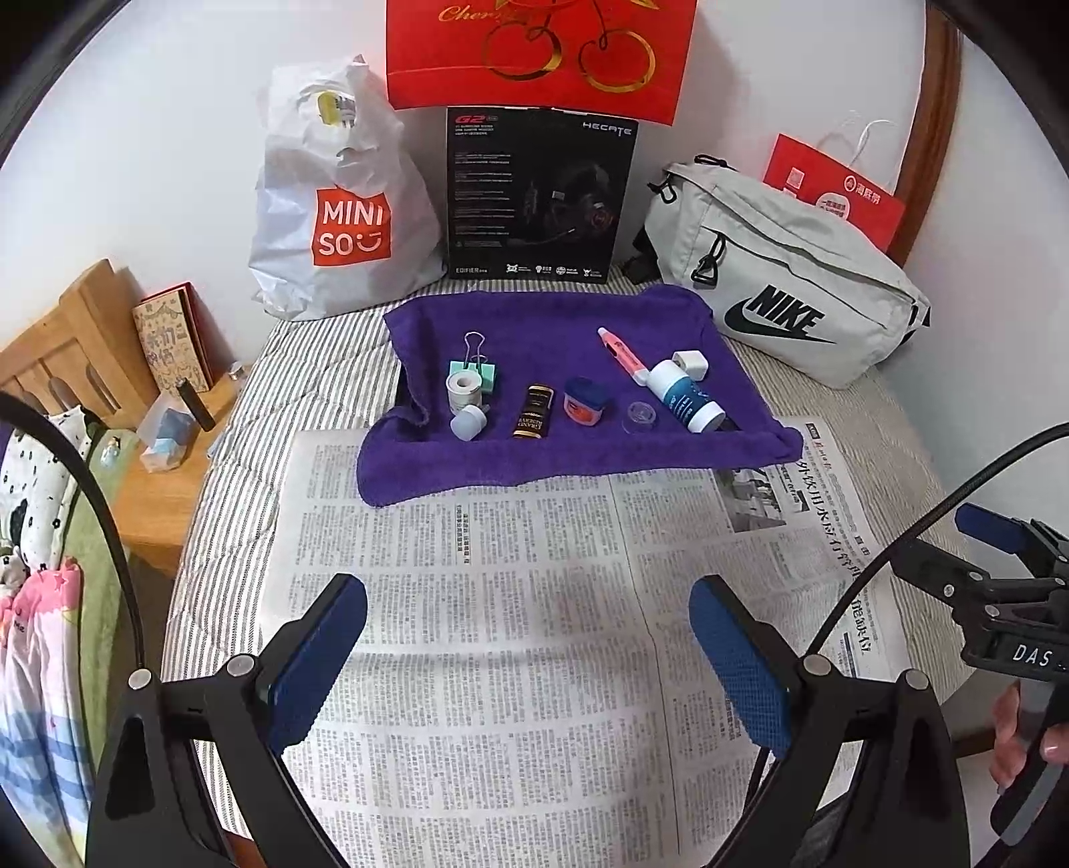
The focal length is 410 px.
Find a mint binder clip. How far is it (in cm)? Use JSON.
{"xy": [476, 365], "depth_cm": 36.0}
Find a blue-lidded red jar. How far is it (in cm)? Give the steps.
Pixel: (584, 400)
Edges: (564, 390), (603, 413)
Span in pixels = sqrt((603 - 564)**2 + (413 - 390)**2) = 45 px
Physical span ~ 3.7 cm
Distance from the camera = focal length * physical span / span in pixels = 410 * 3.7 / 45 = 33.7 cm
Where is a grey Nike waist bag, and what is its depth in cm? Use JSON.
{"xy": [782, 274], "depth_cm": 37.1}
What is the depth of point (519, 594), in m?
0.265
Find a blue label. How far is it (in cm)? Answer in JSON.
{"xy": [683, 396], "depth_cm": 34.0}
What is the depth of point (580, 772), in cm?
19.5
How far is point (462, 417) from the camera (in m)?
0.322
